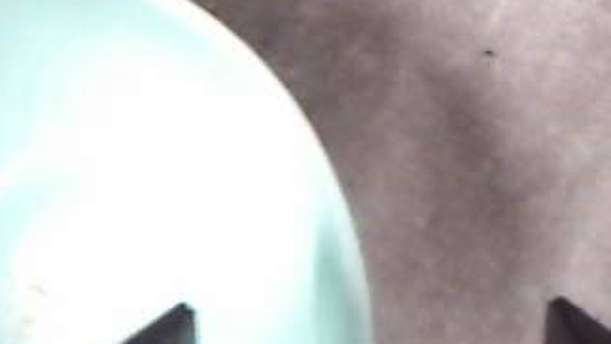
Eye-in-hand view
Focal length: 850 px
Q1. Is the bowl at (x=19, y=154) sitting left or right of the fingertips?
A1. I'm going with left.

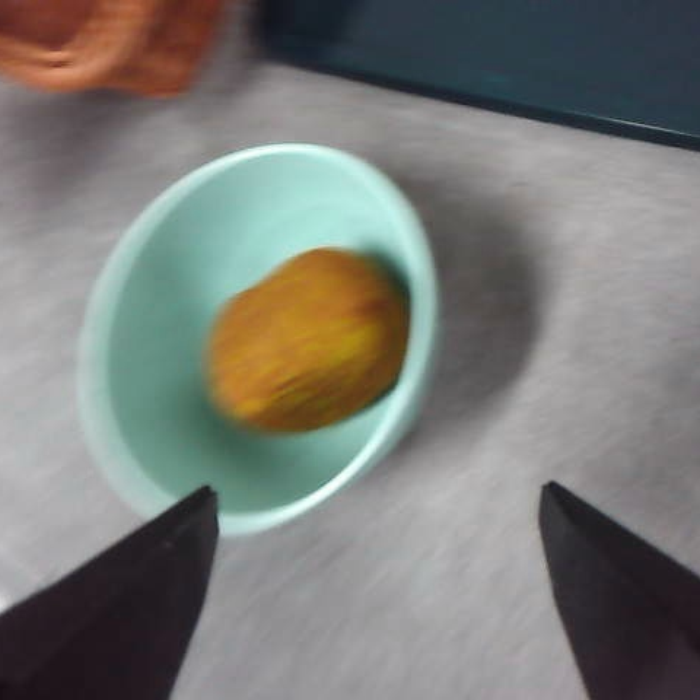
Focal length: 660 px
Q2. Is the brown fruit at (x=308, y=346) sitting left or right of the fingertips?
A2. I'm going with left.

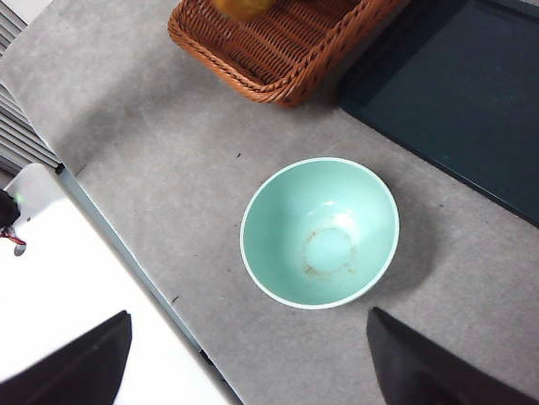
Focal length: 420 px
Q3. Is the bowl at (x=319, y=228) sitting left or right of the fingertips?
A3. I'm going with right.

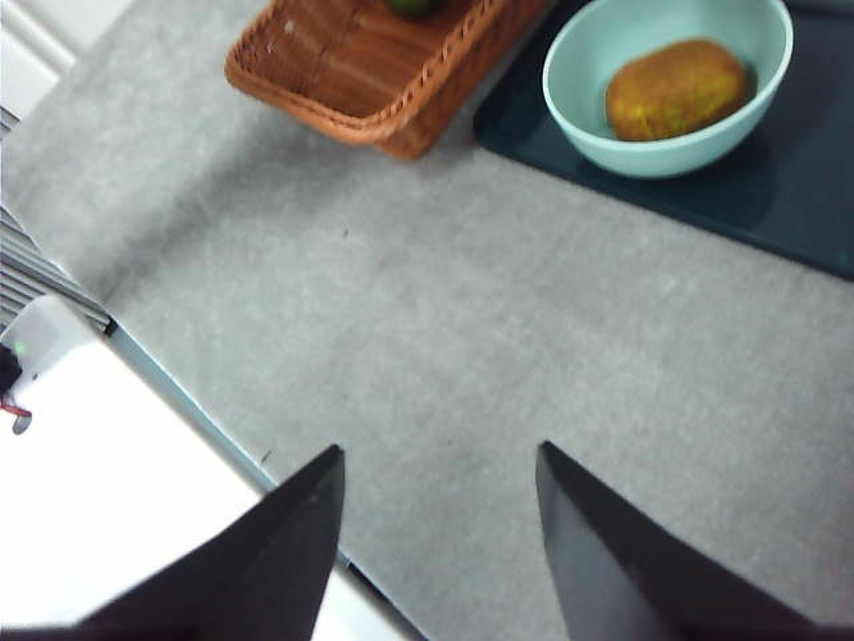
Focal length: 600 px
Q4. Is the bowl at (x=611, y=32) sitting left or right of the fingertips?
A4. I'm going with right.

